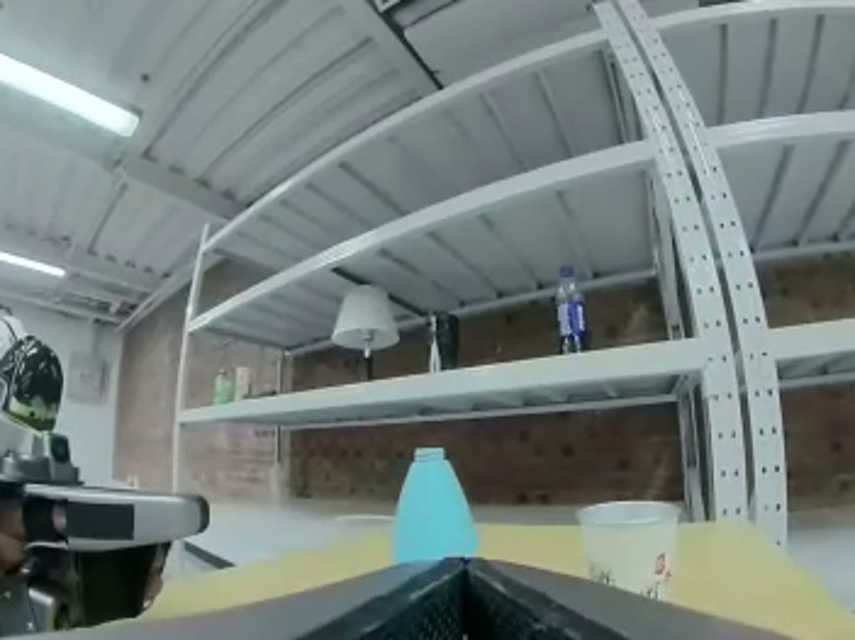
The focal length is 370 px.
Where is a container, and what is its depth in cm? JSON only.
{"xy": [432, 502], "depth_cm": 29.4}
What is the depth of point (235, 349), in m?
2.378
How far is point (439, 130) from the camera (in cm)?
104.2
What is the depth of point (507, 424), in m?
1.365
